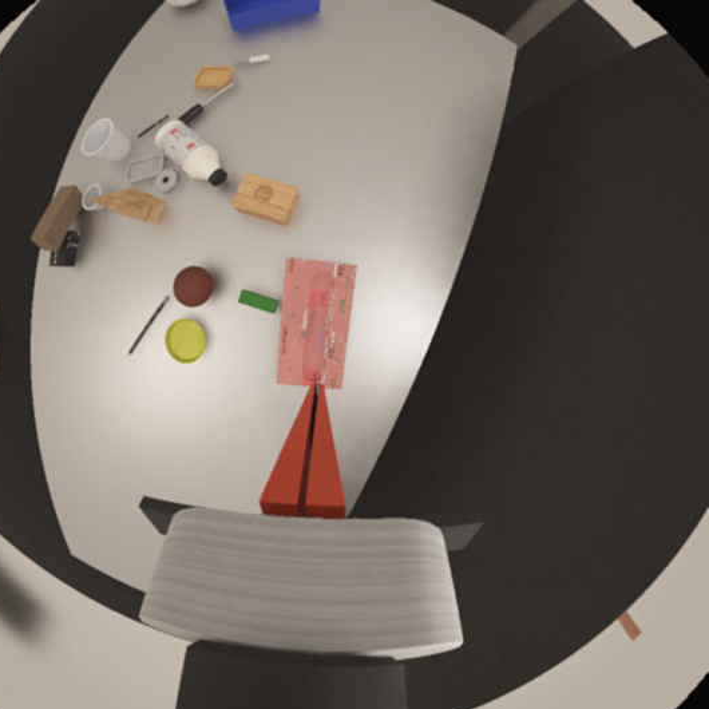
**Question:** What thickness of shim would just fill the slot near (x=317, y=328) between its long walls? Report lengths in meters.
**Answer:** 0.037 m

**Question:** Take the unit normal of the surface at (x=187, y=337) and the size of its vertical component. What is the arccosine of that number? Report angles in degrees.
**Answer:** 0°

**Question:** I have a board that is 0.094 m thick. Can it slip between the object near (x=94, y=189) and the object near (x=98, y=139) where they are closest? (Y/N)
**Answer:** N

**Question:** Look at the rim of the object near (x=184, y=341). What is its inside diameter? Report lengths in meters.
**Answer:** 0.075 m

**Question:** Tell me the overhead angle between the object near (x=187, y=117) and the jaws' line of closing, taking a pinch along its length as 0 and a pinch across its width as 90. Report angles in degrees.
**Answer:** 39°

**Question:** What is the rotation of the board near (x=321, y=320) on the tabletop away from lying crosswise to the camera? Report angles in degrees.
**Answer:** 82°

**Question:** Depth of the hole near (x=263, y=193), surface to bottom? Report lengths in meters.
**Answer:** 0.010 m

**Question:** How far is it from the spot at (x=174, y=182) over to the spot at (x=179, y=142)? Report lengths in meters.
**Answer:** 0.073 m

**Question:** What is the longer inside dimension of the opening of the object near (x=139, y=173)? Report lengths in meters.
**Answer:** 0.070 m

